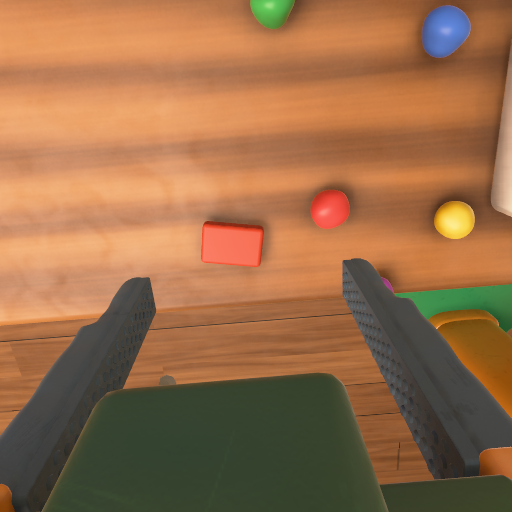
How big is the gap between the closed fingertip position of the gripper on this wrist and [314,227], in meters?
0.134

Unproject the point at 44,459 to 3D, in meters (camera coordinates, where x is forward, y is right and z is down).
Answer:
(0.080, -0.043, 0.042)

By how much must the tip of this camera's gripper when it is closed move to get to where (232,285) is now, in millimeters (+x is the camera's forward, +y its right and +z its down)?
(137, -15, 10)

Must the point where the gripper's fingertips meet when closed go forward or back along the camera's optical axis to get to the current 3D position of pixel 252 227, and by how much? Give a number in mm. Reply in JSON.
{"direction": "forward", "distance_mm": 111}

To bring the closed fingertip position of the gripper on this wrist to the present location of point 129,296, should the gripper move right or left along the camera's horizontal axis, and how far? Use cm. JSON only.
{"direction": "left", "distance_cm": 4.4}

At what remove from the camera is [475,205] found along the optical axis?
0.284 meters

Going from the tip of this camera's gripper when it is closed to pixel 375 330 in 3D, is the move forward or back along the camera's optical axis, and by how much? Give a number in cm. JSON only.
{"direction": "back", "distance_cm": 4.6}

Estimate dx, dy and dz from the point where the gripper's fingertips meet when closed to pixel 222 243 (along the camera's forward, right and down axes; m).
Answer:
(0.112, -0.020, -0.022)

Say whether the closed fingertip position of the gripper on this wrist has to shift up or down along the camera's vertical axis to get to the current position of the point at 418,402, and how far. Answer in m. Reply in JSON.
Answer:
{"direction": "down", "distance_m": 0.022}

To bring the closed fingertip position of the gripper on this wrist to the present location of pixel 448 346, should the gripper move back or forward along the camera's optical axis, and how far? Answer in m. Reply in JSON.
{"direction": "back", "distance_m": 0.065}

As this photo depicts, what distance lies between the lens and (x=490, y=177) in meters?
0.277

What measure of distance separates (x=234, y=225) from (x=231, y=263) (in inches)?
1.11

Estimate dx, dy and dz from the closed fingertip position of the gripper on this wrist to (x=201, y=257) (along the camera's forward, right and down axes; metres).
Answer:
(0.117, -0.036, -0.012)

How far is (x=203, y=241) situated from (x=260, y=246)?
0.041 meters

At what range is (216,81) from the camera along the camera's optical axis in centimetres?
25.2

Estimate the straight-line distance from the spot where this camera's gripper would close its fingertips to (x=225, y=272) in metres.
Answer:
0.134

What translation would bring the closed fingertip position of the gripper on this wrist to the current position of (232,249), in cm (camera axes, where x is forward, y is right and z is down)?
(11.3, -1.3, -1.8)

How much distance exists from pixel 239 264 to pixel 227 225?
30 millimetres

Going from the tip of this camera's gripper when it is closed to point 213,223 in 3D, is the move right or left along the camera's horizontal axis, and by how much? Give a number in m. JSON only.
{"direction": "left", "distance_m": 0.027}

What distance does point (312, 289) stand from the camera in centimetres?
30.7
